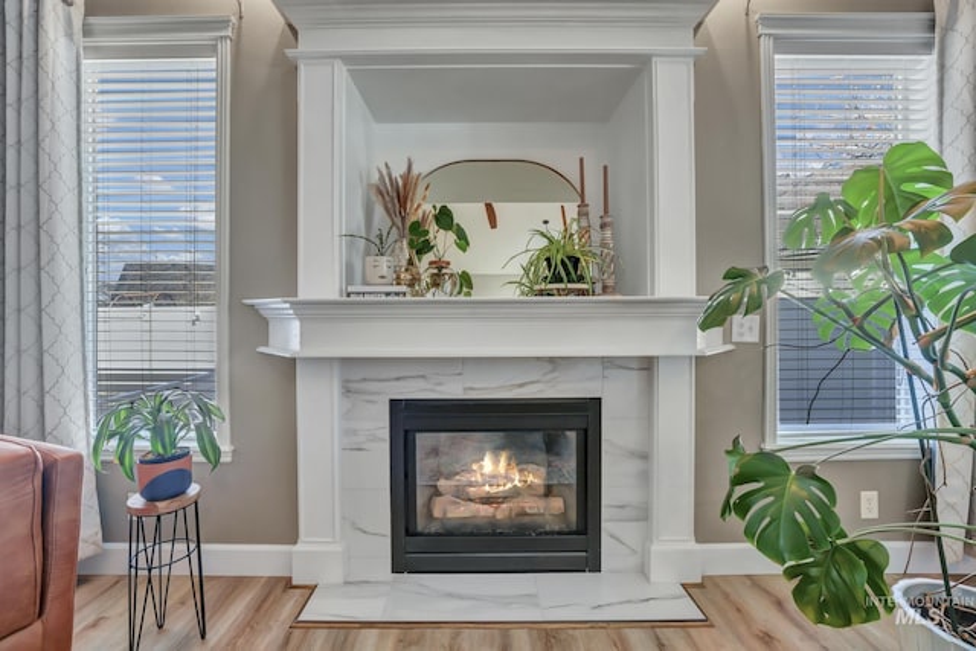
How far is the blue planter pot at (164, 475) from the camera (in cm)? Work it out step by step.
Edge pixels: (136, 474), (192, 474)
True span ≈ 18.6 cm
Span in pixels = 192 - 136 = 56 px
Focal length ≈ 530 px
Depth = focal length * true span / span in pixels = 530 * 18.6 / 56 = 176.0 cm
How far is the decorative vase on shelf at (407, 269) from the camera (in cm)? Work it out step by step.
Edge pixels: (407, 238), (407, 294)
True span ≈ 22.6 cm
Span in pixels = 294 - 238 = 56 px
Depth = focal length * true span / span in pixels = 530 * 22.6 / 56 = 213.9 cm
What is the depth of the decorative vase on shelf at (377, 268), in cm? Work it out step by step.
Edge pixels: (364, 270), (394, 270)
True span ≈ 12.0 cm
Span in pixels = 394 - 364 = 30 px
Depth = focal length * true span / span in pixels = 530 * 12.0 / 30 = 212.0 cm
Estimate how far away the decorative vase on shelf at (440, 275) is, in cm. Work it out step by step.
Edge pixels: (442, 259), (442, 296)
True span ≈ 15.6 cm
Span in pixels = 296 - 259 = 37 px
Depth = focal length * true span / span in pixels = 530 * 15.6 / 37 = 223.5 cm
